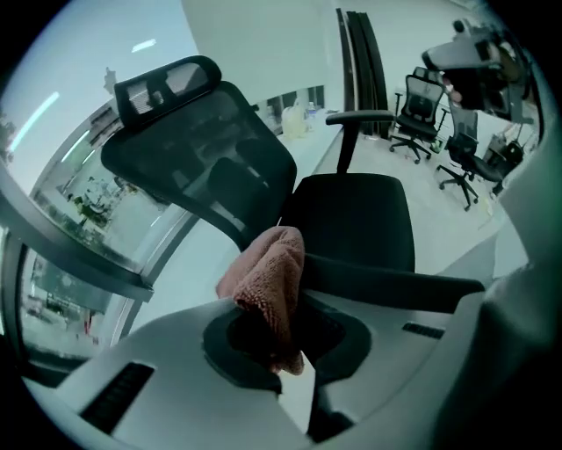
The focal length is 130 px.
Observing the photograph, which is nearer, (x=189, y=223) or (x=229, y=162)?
(x=229, y=162)

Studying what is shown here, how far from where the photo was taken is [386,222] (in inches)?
15.25

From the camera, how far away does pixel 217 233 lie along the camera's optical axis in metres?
0.612

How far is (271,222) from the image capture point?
0.496m

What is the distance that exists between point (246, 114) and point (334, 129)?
1.451 m

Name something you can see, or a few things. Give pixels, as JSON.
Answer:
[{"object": "reddish cloth", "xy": [268, 285]}]

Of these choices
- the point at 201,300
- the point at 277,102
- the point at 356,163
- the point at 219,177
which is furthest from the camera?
the point at 356,163

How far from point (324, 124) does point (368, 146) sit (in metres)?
0.789

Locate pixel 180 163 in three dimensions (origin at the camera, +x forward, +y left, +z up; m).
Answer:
(0.277, 0.257, 0.161)

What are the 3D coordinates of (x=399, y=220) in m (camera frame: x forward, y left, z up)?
(0.372, -0.420, 0.019)

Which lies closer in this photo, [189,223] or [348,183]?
[348,183]

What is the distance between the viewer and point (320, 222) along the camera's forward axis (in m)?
0.482

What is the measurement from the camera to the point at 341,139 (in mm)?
1620

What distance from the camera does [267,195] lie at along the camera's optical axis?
46.6 centimetres

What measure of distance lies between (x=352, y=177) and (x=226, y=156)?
50.3 cm

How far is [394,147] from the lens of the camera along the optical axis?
1330mm

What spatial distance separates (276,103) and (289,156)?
950mm

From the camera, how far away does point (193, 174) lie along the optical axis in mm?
302
